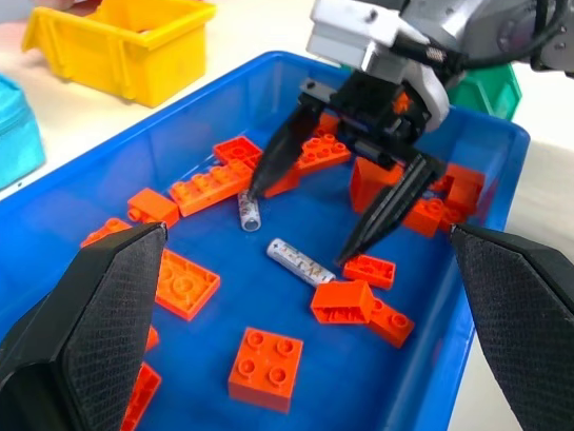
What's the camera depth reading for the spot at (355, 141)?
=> Estimated at 271 millimeters.
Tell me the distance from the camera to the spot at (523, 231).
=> Close to 314 millimeters.
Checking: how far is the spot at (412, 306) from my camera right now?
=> Roughly 250 millimeters.
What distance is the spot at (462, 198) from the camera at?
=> The depth is 309 millimeters.
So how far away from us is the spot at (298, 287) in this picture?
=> Roughly 254 millimeters.
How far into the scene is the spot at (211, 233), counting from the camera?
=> 281 millimeters or so.
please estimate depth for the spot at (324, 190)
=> Roughly 321 millimeters.
